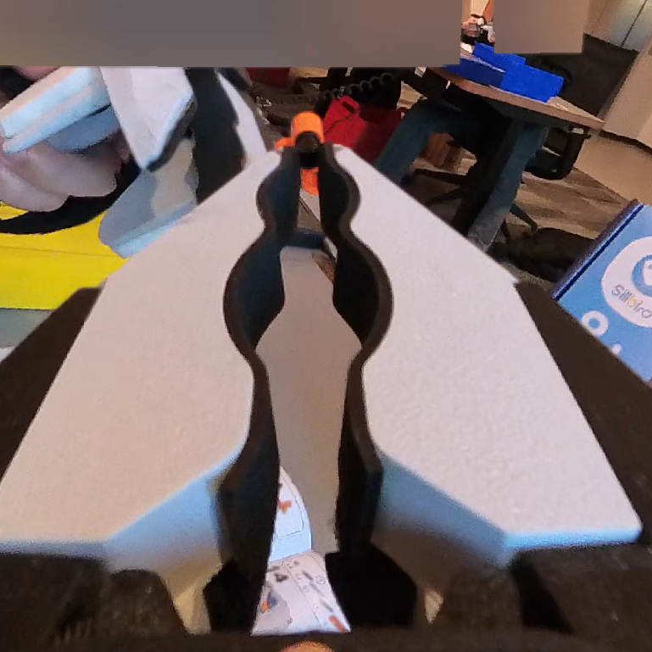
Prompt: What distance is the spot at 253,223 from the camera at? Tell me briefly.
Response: 10.7 cm from the camera.

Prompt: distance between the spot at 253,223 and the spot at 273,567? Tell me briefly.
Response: About 28.9 cm, straight-line.

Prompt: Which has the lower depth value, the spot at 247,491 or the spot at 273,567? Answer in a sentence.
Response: I'd say the spot at 247,491.

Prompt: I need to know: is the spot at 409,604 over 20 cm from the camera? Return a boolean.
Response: true

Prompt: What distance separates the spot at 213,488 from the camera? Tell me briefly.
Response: Roughly 7.2 cm from the viewpoint.

